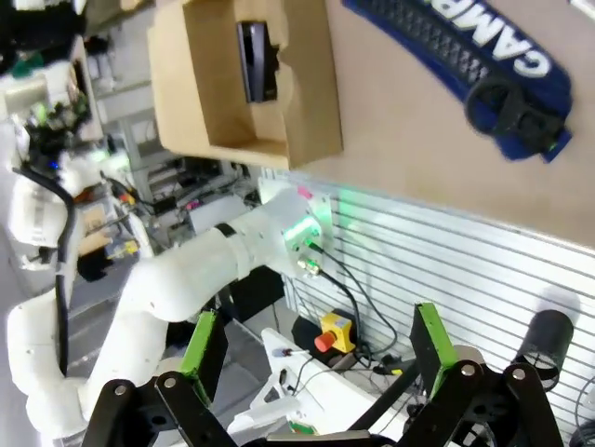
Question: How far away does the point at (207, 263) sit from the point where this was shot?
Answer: 58 centimeters

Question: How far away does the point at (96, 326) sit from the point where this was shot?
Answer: 412 centimeters

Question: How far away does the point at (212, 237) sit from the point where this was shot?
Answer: 62 centimeters

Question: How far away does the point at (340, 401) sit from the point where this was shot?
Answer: 77 centimeters

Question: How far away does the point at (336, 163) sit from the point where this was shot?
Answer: 43 centimeters

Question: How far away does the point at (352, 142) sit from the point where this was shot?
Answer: 39 centimeters

